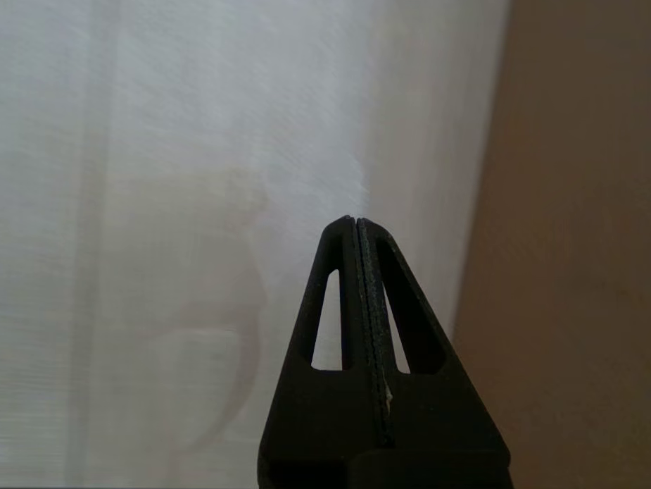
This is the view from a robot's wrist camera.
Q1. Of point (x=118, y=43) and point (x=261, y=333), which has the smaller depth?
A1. It's point (x=118, y=43).

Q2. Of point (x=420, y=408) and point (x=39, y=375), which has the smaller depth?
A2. It's point (x=420, y=408).

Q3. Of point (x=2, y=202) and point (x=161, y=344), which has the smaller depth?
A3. It's point (x=2, y=202).

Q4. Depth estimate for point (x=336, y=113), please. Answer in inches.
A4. Roughly 6.9 inches.

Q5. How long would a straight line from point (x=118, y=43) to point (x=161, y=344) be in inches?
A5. 4.3 inches

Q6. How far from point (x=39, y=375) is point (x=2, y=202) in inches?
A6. It comes to 2.6 inches.

